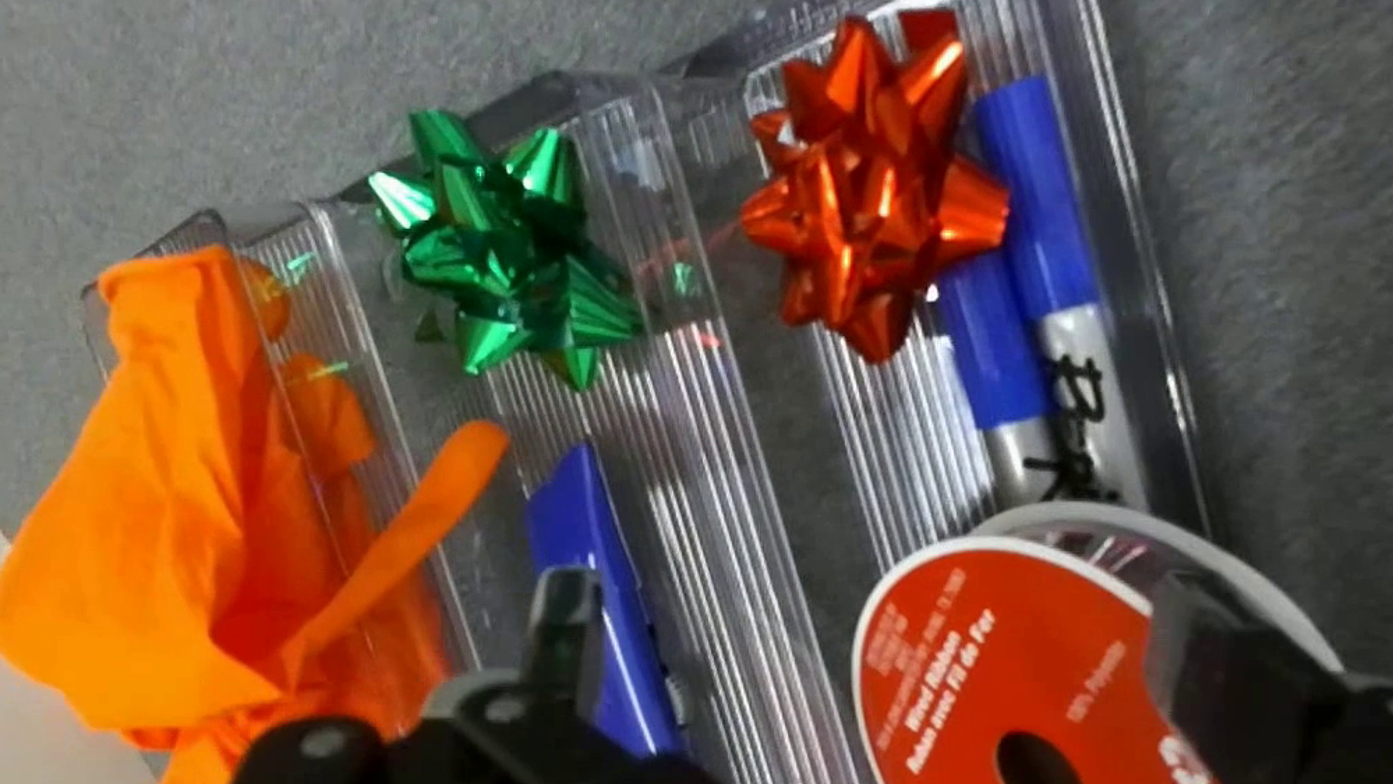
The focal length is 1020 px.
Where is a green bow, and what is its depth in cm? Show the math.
Pixel: (509, 262)
Edge pixels: (447, 112), (555, 372)
Span in the image = √((555 - 447)² + (372 - 112)²) = 282 px
Physical span ≈ 6.0 cm
Distance = focal length × physical span / span in the image = 1020 × 6.0 / 282 = 21.7 cm
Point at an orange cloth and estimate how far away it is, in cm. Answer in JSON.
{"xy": [202, 548], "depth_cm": 20.1}
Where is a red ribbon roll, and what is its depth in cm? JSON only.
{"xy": [961, 674], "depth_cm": 20.9}
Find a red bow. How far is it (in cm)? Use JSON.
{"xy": [877, 187], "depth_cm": 20.2}
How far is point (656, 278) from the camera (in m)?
0.24
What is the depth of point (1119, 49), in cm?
20.5
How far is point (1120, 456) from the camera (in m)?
0.21
